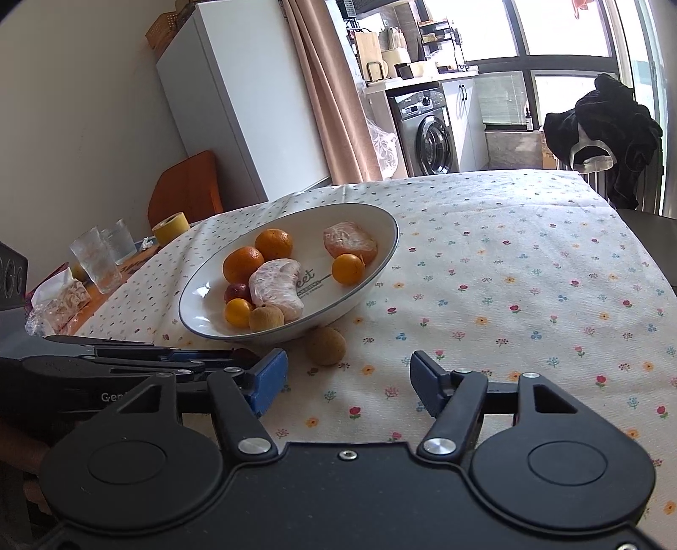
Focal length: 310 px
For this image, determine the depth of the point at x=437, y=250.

0.286 m

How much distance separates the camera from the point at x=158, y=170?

1.232 m

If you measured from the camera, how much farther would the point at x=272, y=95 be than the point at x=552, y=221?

0.752 m

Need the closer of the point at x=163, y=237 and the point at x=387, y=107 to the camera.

the point at x=163, y=237

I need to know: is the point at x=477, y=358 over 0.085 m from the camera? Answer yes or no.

yes

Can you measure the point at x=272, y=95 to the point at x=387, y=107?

0.683 m

